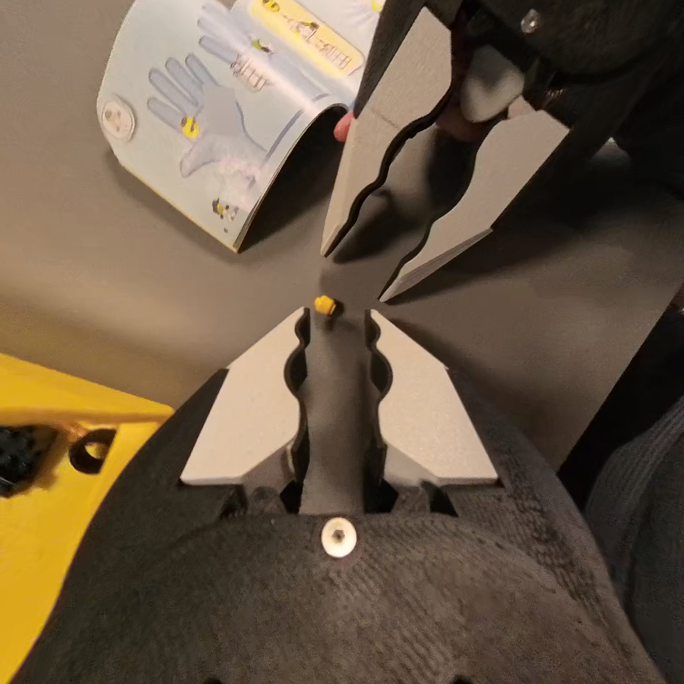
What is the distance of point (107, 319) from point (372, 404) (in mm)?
156

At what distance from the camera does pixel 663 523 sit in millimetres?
184

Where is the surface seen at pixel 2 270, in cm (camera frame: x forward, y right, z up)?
(15.7, -18.6, 3.9)

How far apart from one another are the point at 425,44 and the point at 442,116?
2.27 inches

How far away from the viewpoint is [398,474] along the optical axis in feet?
0.232

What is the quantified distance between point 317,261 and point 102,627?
0.532 feet

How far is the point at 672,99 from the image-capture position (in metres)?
0.152

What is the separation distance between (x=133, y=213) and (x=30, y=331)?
0.277ft

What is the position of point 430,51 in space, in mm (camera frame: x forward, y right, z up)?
(110, 34, 111)

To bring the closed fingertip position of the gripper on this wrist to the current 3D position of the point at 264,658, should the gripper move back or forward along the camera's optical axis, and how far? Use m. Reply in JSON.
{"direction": "back", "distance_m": 0.114}

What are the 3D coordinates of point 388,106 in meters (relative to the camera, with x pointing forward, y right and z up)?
(0.120, 0.020, 0.099)

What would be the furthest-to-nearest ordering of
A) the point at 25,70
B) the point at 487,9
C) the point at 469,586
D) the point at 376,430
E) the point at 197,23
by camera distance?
the point at 25,70, the point at 197,23, the point at 487,9, the point at 376,430, the point at 469,586

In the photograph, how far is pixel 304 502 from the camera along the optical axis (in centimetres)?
15.6

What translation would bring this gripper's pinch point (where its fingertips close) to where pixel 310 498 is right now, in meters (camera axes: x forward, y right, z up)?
(0.005, -0.017, -0.101)

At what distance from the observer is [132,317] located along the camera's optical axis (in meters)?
0.161

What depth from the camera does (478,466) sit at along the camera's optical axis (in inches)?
2.59

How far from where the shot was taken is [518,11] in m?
0.098

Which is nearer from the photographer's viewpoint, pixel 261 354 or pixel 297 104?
pixel 261 354

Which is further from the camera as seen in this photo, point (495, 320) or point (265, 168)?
point (495, 320)

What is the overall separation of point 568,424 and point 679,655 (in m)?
0.127

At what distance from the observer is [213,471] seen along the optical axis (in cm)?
6.4

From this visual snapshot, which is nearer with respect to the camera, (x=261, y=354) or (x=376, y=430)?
(x=376, y=430)

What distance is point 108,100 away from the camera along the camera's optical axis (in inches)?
6.04

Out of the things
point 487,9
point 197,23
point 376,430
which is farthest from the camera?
point 197,23

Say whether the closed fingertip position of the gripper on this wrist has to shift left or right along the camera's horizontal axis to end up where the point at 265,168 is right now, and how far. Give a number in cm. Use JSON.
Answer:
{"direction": "left", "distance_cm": 4.0}

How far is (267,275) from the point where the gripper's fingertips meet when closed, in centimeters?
5.4

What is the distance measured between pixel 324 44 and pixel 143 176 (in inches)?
5.62
